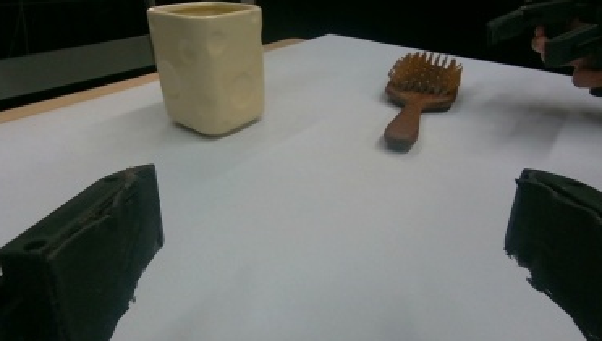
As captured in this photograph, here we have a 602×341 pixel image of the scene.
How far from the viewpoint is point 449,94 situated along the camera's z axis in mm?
407

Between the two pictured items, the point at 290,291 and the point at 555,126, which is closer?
the point at 290,291

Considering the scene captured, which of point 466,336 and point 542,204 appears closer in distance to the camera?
point 542,204

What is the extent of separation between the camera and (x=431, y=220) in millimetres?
243

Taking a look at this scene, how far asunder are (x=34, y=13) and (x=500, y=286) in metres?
1.84

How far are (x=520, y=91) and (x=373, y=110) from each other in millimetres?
224

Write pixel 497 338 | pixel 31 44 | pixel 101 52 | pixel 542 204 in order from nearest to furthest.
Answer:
pixel 542 204, pixel 497 338, pixel 31 44, pixel 101 52

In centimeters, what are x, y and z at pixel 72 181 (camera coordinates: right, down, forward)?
(-18.0, 0.9, 27.5)

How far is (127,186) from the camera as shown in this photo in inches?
2.95

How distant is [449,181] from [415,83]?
0.18 metres

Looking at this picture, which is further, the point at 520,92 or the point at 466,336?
the point at 520,92

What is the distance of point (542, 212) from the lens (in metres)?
0.07

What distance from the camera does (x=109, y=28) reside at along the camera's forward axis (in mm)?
1613

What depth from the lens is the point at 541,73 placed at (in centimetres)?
53.7

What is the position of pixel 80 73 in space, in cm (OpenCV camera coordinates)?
(-100.6, -44.2, 158.3)

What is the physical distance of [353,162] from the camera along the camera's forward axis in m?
0.31

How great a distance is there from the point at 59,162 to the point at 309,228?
22.8 cm

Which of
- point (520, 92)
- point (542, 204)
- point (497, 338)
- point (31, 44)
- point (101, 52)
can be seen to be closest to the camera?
point (542, 204)

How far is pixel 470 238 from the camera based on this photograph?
22.9 cm

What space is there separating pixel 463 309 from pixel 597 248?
0.14 m

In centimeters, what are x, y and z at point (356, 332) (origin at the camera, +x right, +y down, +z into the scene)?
(2.7, 7.9, 17.2)

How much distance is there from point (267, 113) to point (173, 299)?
24.6 cm

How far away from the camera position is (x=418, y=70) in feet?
1.41
